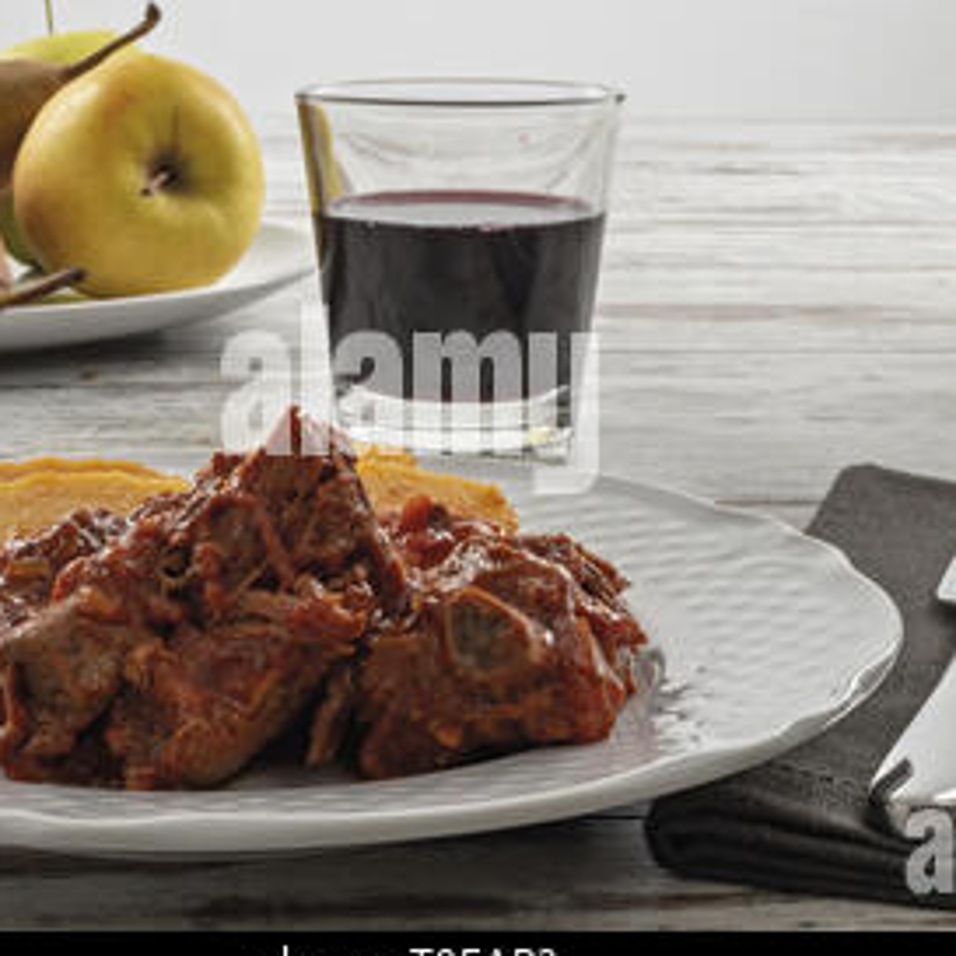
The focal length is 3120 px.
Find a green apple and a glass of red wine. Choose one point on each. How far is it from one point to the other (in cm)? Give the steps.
Green apple: pixel (141, 180), depth ≈ 97.7 cm
Glass of red wine: pixel (460, 253), depth ≈ 82.8 cm
Gap across the image ≈ 10.2 cm
Depth gap = 97.7 − 82.8 = 14.9 cm
Total distance = √(gap across the image² + depth gap²) = √(10.2² + 14.9²) = 18.1 cm
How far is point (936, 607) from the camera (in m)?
0.690
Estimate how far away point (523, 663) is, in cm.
57.7
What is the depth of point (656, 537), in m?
0.683
